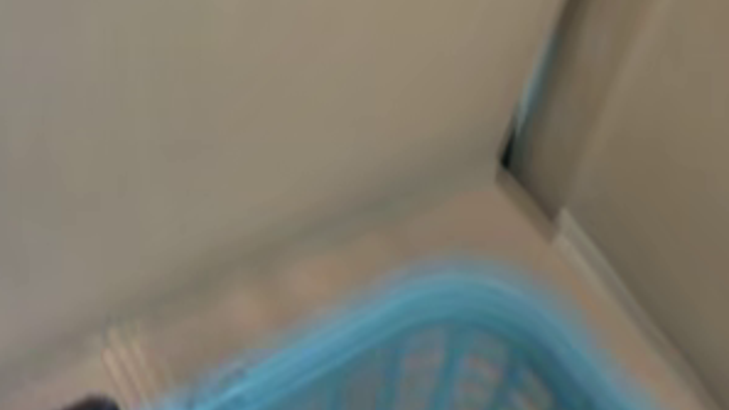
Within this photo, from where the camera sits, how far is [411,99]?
2.344 ft

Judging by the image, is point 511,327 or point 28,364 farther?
point 28,364

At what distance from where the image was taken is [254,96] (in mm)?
600

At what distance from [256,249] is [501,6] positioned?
30.6 cm

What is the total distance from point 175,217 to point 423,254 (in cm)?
24.5

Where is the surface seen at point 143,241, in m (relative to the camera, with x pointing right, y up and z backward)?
(-0.160, -0.026, -0.648)

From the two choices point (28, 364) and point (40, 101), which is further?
point (28, 364)

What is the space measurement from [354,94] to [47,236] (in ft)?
0.79

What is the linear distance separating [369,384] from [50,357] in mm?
344

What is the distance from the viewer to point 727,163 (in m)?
0.62

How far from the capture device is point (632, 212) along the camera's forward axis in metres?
0.74

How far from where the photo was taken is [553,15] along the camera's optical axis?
0.75m

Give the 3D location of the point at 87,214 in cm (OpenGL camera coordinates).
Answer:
(-18.2, -0.5, -59.1)

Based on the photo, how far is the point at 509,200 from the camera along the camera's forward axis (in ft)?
2.78

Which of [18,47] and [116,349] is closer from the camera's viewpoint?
[18,47]

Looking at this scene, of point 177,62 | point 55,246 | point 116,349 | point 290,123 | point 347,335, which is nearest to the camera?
point 347,335

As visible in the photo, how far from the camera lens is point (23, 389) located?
2.192 feet

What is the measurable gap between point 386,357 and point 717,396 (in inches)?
17.00

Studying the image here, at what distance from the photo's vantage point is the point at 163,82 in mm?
539

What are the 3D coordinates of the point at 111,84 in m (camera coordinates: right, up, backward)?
(-0.148, 0.073, -0.517)

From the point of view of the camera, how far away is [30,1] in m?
0.45

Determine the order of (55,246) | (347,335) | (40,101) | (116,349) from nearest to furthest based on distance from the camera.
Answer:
(347,335) < (40,101) < (55,246) < (116,349)

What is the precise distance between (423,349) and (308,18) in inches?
10.05
